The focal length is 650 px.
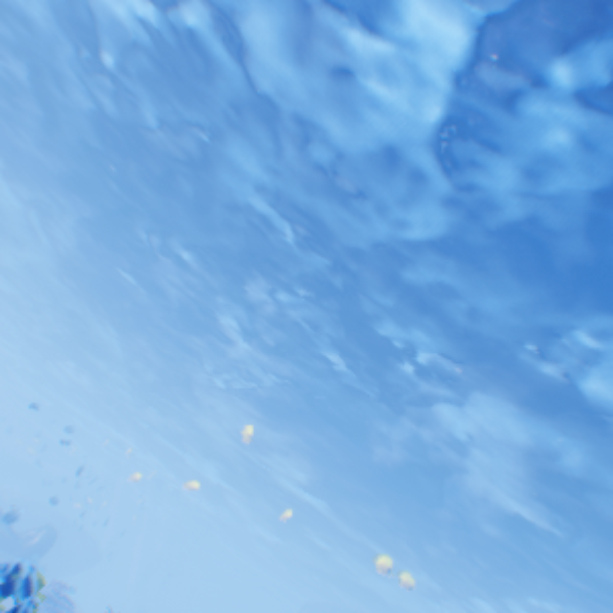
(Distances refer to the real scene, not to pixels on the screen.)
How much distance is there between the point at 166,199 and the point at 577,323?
1229 centimetres

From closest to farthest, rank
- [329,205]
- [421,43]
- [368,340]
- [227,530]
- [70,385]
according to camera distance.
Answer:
[421,43] → [329,205] → [368,340] → [70,385] → [227,530]

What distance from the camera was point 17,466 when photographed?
186ft

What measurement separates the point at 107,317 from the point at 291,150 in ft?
62.8

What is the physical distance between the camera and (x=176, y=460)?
151 ft

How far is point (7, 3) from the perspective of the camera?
1751 centimetres

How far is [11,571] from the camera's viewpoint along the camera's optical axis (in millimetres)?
7208

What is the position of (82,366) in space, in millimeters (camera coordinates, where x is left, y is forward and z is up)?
(13840, 41321, -3903)

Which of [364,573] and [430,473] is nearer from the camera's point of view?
[430,473]

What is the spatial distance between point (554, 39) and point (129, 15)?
9505 millimetres

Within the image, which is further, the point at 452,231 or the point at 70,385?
the point at 70,385

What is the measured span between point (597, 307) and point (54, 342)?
35143mm

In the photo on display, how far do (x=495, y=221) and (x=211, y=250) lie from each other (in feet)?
33.5

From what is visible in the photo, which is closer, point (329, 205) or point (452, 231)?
point (452, 231)

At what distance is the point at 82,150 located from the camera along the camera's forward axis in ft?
68.3

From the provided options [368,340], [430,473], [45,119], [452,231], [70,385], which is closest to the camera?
[452,231]

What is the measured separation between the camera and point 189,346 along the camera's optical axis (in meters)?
28.0

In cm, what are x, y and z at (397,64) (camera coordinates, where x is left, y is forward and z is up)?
(-163, 1177, 422)

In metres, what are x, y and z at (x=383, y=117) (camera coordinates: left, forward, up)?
(-1.51, 12.82, 3.60)

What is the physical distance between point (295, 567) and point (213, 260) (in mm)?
36652

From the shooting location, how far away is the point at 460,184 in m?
12.8

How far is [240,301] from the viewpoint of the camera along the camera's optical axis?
72.5ft

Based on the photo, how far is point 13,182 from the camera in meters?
26.0
